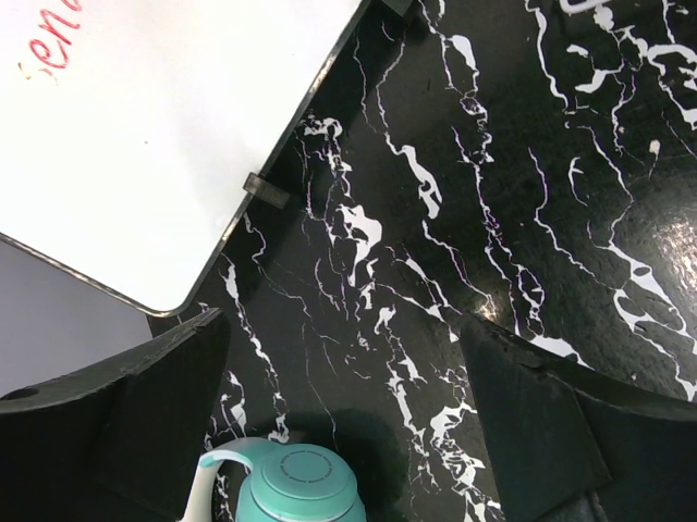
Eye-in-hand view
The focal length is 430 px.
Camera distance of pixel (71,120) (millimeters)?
about 273 millimeters
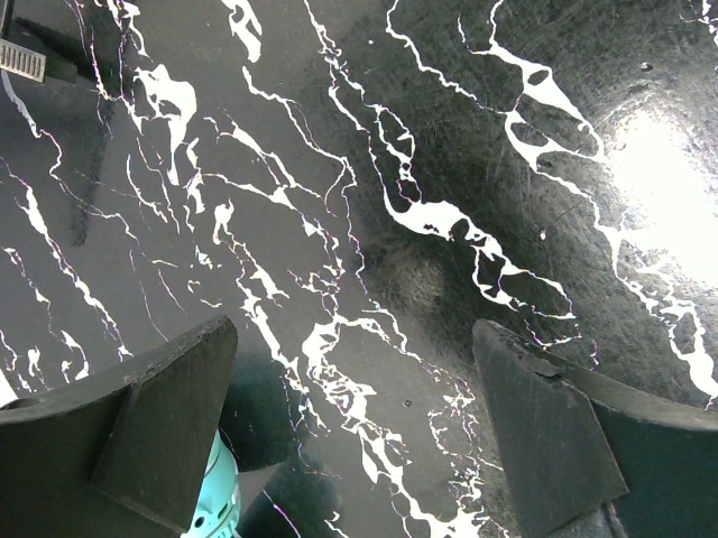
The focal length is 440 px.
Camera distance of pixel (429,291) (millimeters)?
about 187 millimeters
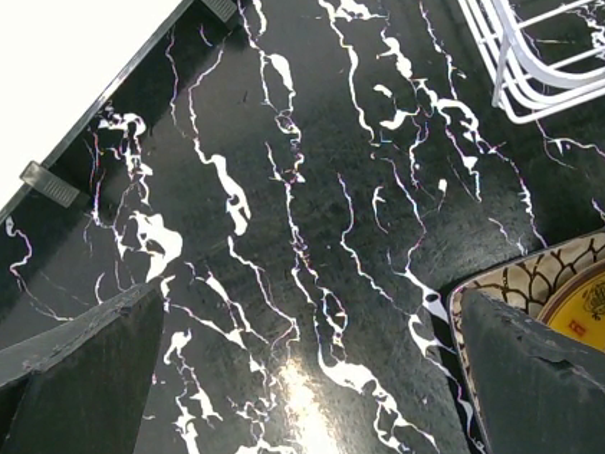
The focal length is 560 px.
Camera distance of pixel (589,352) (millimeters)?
about 97 millimeters
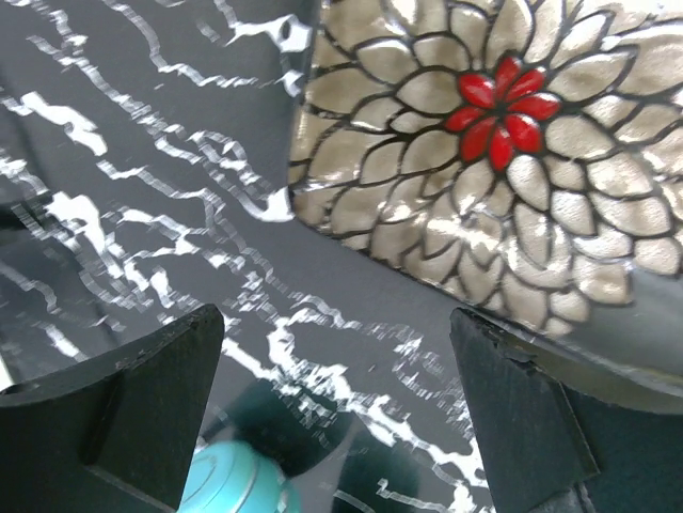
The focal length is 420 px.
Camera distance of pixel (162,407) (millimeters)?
about 98 millimeters
